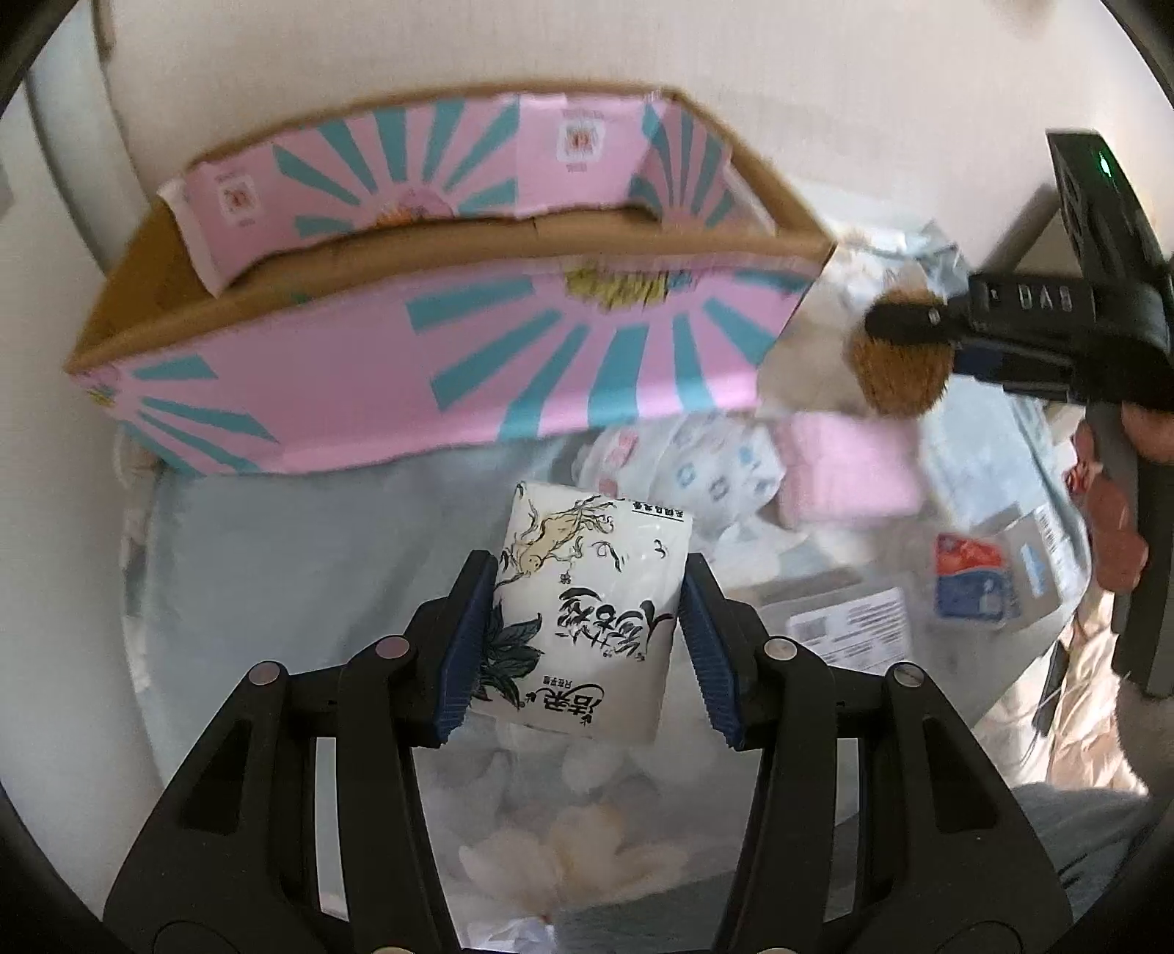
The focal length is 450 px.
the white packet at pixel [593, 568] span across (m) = 0.045
